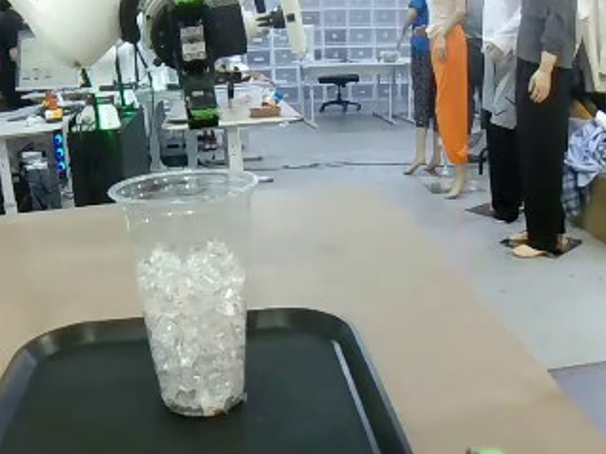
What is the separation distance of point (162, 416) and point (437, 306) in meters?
0.252

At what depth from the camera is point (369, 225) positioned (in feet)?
2.583

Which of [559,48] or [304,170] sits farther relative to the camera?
[304,170]

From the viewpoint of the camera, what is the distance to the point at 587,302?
109.74 inches

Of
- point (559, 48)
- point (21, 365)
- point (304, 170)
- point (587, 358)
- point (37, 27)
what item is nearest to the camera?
point (21, 365)

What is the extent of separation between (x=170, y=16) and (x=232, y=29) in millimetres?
62

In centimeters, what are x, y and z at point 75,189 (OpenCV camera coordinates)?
(-100.9, -17.6, 296.4)

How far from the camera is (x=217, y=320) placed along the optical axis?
40.4cm

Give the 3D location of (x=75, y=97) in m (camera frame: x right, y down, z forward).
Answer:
(-1.072, -0.626, 3.138)

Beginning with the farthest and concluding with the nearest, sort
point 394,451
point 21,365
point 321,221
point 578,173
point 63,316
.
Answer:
point 578,173
point 321,221
point 63,316
point 21,365
point 394,451

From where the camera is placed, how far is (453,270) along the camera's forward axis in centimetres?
62.5

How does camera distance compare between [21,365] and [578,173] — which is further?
[578,173]

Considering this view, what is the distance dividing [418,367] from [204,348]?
150mm

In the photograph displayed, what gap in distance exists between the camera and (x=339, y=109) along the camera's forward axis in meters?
5.955

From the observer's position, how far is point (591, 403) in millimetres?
2051

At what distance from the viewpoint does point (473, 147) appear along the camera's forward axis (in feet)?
15.025

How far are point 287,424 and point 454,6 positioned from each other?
4.169 m

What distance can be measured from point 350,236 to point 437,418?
0.372 meters

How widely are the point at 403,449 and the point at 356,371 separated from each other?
103mm

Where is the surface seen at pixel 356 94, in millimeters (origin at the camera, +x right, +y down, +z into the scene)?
(474, -1149, 5926)

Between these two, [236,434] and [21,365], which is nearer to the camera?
[236,434]

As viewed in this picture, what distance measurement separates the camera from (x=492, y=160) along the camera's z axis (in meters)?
3.828

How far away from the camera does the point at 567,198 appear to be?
3.828 metres
